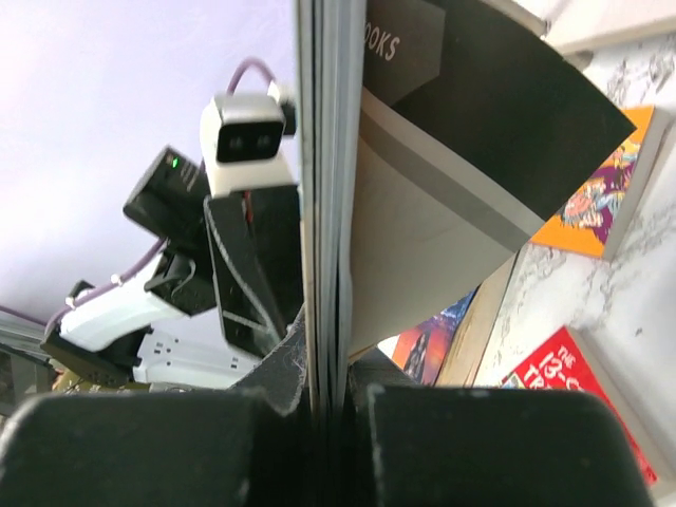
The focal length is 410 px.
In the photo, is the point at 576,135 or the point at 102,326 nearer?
the point at 576,135

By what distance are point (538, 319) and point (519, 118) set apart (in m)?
0.346

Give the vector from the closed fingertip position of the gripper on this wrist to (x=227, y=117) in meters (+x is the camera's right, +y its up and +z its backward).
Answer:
(-0.061, 0.100, -0.091)

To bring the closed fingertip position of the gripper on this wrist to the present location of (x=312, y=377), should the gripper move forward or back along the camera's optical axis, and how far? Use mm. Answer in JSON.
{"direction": "back", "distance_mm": 69}

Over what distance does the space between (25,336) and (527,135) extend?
0.969m

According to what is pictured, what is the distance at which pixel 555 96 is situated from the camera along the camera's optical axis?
0.325 ft

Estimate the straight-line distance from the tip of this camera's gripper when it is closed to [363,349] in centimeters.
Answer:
5.4

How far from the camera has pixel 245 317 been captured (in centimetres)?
26.1

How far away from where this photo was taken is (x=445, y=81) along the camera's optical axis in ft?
0.308

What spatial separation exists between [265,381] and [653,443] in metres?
0.311

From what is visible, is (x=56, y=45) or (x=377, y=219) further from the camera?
(x=56, y=45)

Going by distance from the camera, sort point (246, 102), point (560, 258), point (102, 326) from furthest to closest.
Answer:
1. point (102, 326)
2. point (560, 258)
3. point (246, 102)

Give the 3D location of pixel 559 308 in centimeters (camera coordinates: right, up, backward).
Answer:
(20.5, -5.0, -37.7)

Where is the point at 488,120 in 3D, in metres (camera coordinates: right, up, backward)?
(0.036, 0.032, -0.098)

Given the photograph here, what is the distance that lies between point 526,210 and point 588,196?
319 mm

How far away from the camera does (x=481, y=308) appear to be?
1.458 feet

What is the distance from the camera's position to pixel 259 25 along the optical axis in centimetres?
72.0

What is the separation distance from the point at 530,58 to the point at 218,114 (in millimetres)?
189

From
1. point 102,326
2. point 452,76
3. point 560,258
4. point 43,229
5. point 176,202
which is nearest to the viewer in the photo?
point 452,76

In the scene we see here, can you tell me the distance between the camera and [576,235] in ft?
1.213

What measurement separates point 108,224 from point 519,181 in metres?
0.851

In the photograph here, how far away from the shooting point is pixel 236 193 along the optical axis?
0.857 feet

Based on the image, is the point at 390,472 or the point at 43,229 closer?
the point at 390,472

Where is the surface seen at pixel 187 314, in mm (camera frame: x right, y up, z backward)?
(-146, -59, -406)

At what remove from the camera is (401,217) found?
0.098 m

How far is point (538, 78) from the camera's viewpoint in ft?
0.319

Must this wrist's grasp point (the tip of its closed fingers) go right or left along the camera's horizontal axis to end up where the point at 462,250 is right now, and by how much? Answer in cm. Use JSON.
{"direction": "right", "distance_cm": 3.4}
